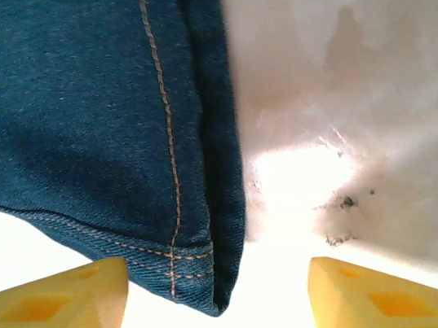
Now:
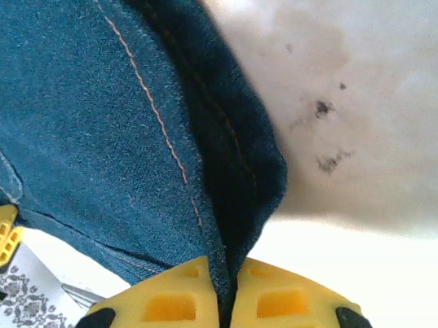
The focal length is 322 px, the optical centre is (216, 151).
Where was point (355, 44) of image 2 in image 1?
[393, 169]
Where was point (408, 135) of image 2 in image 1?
[407, 235]
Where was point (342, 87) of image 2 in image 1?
[372, 193]
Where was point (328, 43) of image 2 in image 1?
[373, 162]
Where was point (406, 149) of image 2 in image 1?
[402, 243]
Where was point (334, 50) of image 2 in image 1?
[375, 168]
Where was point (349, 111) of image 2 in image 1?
[369, 209]
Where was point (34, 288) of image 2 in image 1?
out of view
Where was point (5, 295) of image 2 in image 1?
out of view
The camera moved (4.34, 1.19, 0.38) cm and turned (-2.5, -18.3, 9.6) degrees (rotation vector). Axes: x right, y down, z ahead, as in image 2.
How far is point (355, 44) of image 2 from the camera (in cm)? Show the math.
In image 1: (393, 169)
Lens distortion: small
Corrected for the turn = (393, 169) rotated by (2.5, 18.3, -9.6) degrees = (562, 109)
Parallax in x = 562 - 355 = 207 px
Pixels from centre = 562 - 216 = 346 px
Depth = (focal length * move right - pixels from centre * move ahead) / parallax = (322 * 4.34 - 346 * 0.38) / 207 = (1397.48 - 131.48) / 207 = 1266 / 207 = 6.1 cm
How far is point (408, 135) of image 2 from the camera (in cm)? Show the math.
In image 1: (407, 235)
Lens distortion: small
Corrected for the turn = (407, 235) rotated by (2.5, 18.3, -9.6) degrees = (598, 191)
Parallax in x = 598 - 408 = 190 px
Pixels from centre = 598 - 216 = 382 px
Depth = (focal length * move right - pixels from centre * move ahead) / parallax = (322 * 4.34 - 382 * 0.38) / 190 = (1397.48 - 145.16) / 190 = 1252.32 / 190 = 6.6 cm
